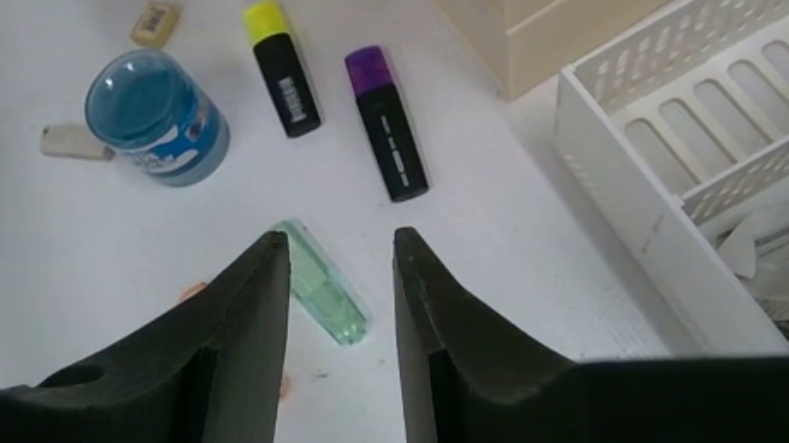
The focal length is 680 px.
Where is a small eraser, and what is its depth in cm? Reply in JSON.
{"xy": [157, 23], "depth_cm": 49.5}
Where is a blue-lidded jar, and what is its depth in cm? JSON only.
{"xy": [149, 109], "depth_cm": 39.4}
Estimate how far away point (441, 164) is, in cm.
41.5
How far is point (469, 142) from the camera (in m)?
0.42
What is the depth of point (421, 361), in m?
0.08
